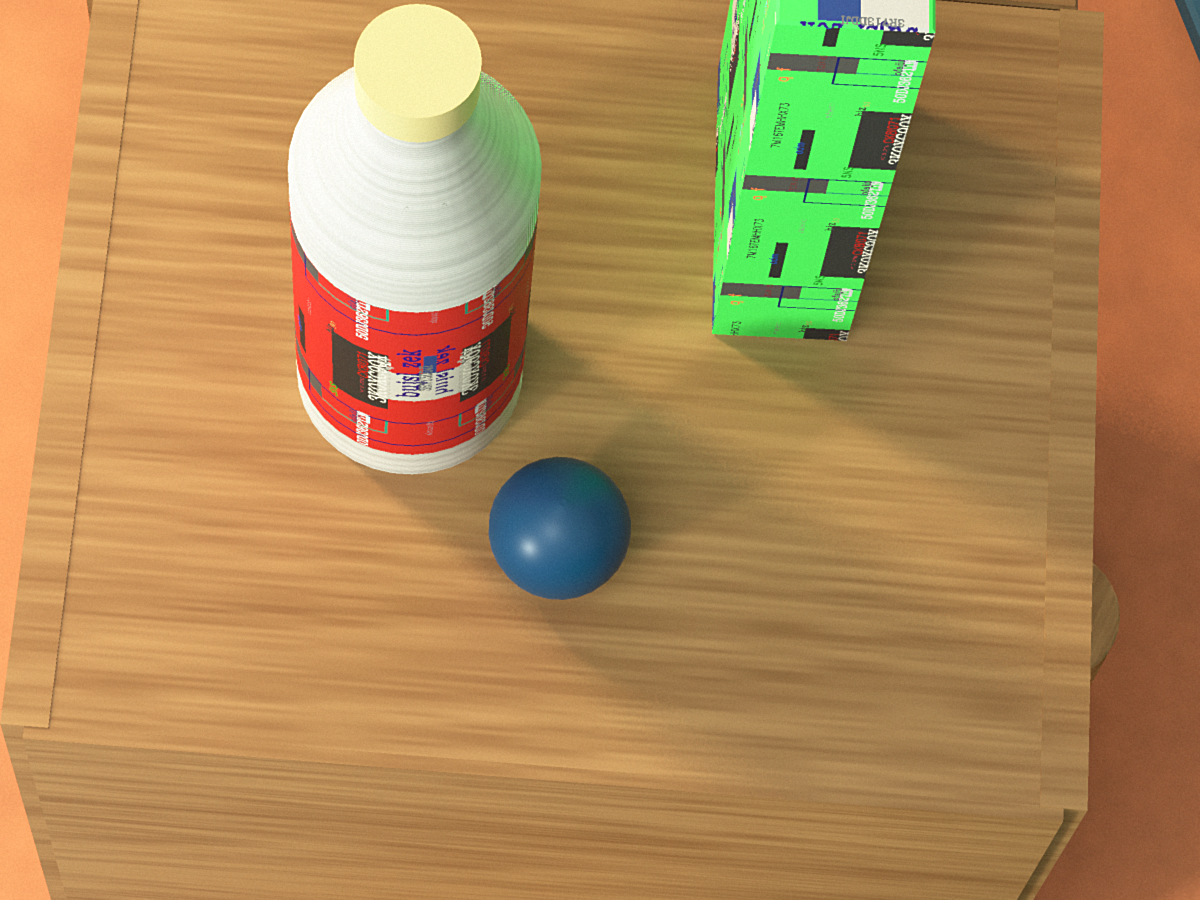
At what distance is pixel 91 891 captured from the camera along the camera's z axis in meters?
1.20

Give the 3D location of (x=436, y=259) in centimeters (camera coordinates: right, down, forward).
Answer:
(-4.0, -4.7, 96.0)

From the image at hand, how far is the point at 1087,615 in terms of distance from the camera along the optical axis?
3.545ft

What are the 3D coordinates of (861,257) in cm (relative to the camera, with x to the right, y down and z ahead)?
(7.0, -5.2, 105.4)

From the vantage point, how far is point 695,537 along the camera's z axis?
1.08 metres

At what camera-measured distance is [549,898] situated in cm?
116.7

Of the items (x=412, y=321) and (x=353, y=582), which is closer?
(x=412, y=321)

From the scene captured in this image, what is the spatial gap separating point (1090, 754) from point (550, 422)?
0.36 metres

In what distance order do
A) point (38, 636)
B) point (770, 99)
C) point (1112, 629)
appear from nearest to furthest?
point (770, 99) < point (38, 636) < point (1112, 629)

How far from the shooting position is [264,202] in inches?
43.83

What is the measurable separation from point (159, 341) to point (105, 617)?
83 mm

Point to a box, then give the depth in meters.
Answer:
(808, 155), 0.997 meters

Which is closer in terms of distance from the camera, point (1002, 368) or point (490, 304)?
point (490, 304)

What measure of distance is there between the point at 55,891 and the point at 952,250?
34.4cm

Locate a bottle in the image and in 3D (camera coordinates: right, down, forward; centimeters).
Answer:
(412,247), at (-4.6, -4.9, 95.6)

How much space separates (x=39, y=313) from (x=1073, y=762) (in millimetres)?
505

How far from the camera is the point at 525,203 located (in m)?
0.97

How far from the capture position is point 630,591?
107.6cm

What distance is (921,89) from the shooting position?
1.14 meters
